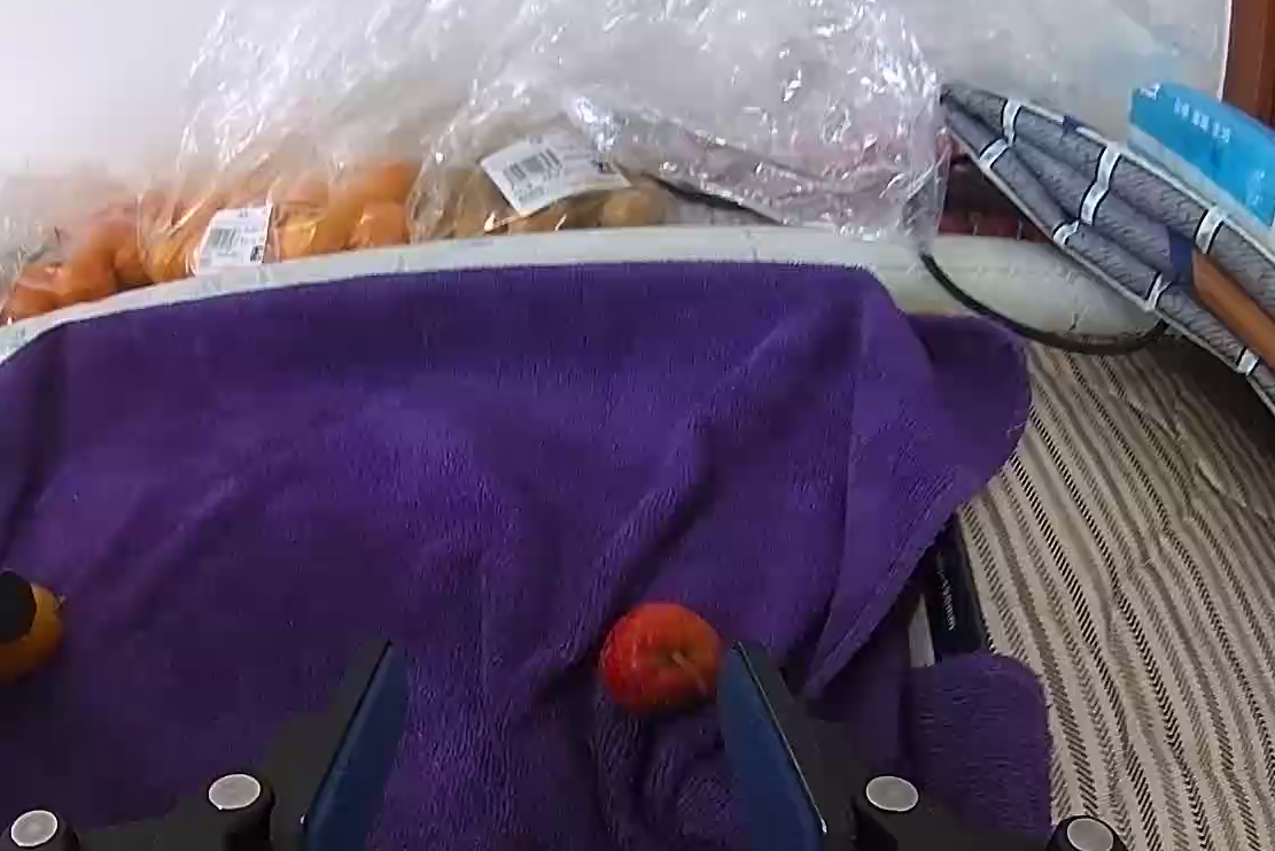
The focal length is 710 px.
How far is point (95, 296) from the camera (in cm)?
32.6
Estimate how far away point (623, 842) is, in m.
0.12
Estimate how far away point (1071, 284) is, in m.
0.20
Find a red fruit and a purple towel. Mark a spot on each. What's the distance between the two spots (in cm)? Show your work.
Red fruit: pixel (660, 659), depth ≈ 13.2 cm
Purple towel: pixel (468, 467), depth ≈ 19.1 cm
Gap across the image ≈ 5.8 cm
Depth gap = 19.1 − 13.2 = 5.9 cm
Distance = √(gap across the image² + depth gap²) = √(5.8² + 5.9²) = 8.3 cm
